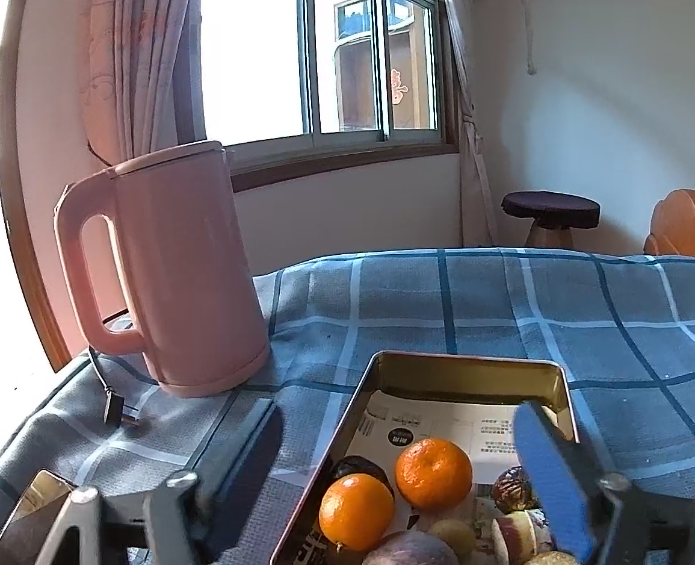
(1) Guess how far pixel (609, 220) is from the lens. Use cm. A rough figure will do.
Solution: 205cm
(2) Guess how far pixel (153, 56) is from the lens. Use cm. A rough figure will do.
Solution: 71cm
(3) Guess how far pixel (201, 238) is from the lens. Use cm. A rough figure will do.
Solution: 31cm
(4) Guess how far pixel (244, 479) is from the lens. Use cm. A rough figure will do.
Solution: 8cm
